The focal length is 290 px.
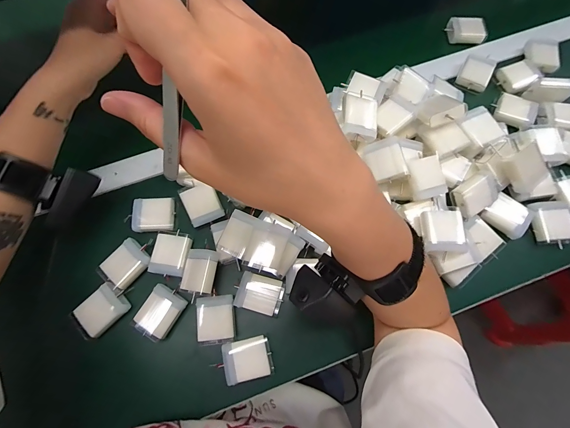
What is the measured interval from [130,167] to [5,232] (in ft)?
0.52

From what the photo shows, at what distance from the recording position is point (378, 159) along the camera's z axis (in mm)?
342

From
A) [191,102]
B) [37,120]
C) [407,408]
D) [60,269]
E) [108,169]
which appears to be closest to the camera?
[191,102]

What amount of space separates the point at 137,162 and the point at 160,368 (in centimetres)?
26.8

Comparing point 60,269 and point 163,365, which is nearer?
point 60,269

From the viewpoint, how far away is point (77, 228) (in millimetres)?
339

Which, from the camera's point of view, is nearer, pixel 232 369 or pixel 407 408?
pixel 407 408

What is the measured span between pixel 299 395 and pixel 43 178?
0.38 m

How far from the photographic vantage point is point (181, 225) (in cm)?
37.5

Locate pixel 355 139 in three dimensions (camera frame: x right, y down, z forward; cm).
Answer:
(8.3, -8.8, 34.7)

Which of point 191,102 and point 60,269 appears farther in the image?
point 60,269

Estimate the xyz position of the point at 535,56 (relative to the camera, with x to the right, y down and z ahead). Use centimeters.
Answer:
(37.8, -23.8, 44.5)

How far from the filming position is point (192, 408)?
360 millimetres

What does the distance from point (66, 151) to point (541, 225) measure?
2.169 ft

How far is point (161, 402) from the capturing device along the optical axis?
13.79 inches

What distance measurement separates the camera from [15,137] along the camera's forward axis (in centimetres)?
28.4

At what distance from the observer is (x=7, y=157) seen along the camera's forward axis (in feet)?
0.90

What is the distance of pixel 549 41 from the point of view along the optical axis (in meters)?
0.45

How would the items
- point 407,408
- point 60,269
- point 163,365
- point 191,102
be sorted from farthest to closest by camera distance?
point 163,365 → point 60,269 → point 407,408 → point 191,102

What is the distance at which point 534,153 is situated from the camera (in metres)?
0.35

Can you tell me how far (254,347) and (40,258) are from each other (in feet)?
0.82

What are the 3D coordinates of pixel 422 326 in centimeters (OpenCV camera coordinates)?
(12.0, 9.7, 25.7)

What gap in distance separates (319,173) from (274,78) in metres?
0.05
